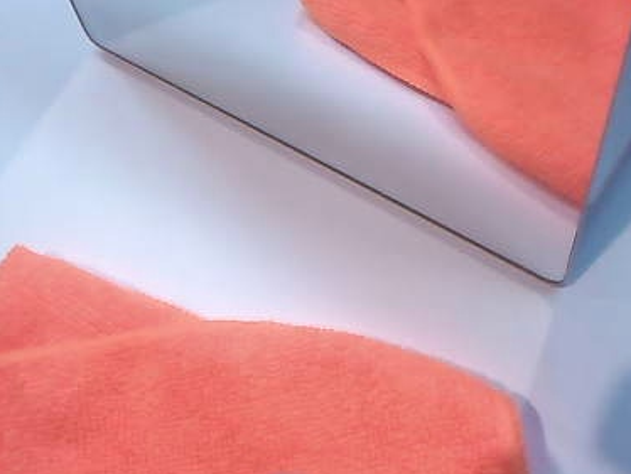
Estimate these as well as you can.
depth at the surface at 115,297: 23.8 cm
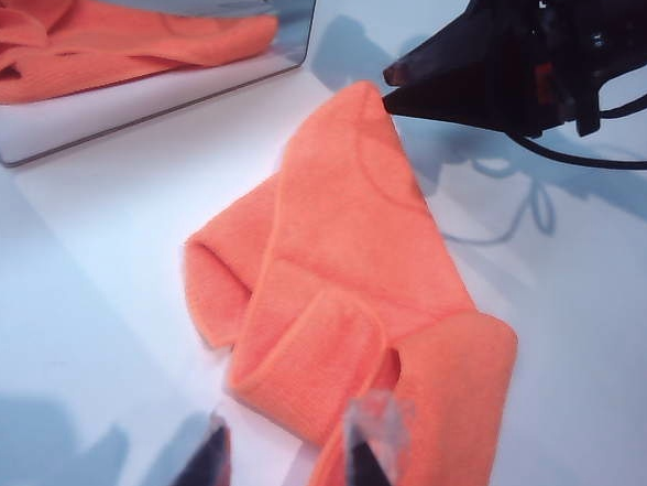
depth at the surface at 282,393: 21.6 cm
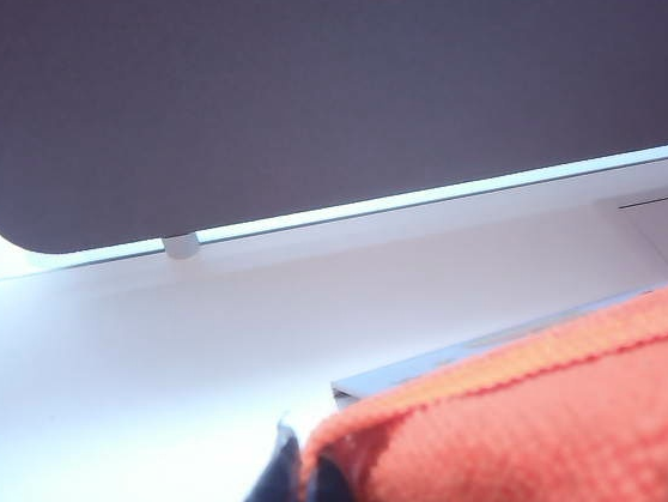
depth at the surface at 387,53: 31.3 cm
